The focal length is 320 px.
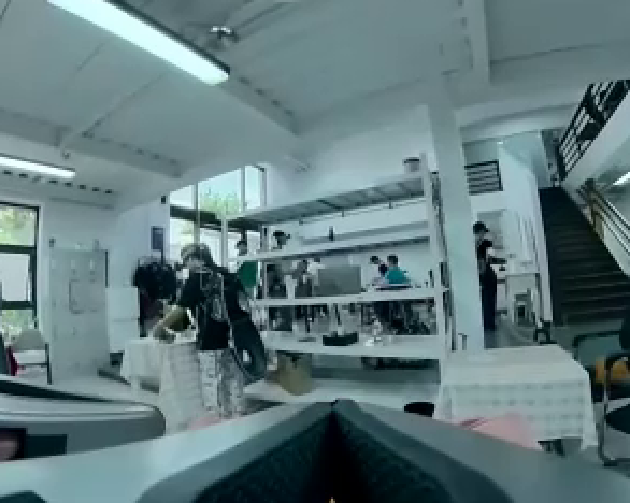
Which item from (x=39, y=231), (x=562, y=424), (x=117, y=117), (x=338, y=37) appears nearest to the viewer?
(x=562, y=424)

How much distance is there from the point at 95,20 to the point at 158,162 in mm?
2705

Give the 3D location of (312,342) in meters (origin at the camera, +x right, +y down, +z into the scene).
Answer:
(-0.021, 0.749, 2.622)

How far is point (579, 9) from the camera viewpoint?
155.9cm

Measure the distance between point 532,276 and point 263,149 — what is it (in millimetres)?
3654

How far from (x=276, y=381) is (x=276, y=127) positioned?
2425 mm

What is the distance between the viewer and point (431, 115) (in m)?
2.573

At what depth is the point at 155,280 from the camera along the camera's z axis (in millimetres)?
5073

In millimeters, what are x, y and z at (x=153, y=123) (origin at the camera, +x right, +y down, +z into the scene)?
(-1654, -1294, 3037)

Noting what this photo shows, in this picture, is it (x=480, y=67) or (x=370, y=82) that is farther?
(x=370, y=82)

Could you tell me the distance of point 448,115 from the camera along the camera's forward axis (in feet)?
8.207

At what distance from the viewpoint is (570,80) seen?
2.023 meters

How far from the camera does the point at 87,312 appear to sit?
4226 mm

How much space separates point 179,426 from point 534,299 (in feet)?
13.260

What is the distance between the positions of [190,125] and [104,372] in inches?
139.76

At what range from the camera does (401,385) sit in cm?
250.0

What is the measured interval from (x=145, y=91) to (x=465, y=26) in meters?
2.624

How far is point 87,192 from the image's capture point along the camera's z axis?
448.9cm

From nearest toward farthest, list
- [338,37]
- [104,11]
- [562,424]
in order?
[562,424] → [104,11] → [338,37]

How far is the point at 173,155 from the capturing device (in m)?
3.817

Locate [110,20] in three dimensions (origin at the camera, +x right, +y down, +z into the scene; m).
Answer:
(-1.061, -1.172, 1.319)

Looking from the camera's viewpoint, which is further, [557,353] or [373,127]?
[373,127]

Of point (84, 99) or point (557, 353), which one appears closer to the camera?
point (557, 353)
